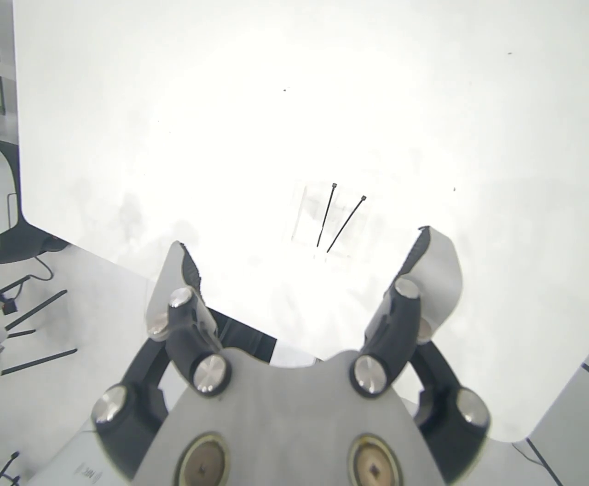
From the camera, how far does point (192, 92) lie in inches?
11.94

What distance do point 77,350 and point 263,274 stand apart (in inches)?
96.91

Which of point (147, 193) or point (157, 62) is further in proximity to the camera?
point (147, 193)

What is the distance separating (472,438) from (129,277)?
1.810 meters

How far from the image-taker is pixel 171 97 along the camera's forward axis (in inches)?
12.27

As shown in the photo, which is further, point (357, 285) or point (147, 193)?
point (147, 193)

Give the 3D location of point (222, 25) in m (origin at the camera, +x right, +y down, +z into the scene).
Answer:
(-0.117, -0.271, 0.274)

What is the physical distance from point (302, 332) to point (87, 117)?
520 mm

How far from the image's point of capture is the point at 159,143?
0.334 meters

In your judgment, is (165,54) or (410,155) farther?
(165,54)

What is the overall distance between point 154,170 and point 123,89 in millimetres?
131

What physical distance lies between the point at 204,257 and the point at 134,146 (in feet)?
0.725

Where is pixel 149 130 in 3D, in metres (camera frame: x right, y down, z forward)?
(-0.260, -0.157, 0.332)

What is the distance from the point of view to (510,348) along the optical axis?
244 millimetres

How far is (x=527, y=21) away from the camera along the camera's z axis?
0.641 ft

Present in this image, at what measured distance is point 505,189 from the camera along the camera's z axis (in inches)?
8.66

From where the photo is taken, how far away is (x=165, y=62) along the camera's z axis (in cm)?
30.2

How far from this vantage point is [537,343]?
9.28 inches

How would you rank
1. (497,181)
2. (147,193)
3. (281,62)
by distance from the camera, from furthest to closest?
(147,193) > (281,62) > (497,181)

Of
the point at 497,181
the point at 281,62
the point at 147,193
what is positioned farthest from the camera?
the point at 147,193

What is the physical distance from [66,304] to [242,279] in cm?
221.7

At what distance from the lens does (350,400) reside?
2.38 inches

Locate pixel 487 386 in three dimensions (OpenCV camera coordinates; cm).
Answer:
(22.6, 20.1, 26.0)
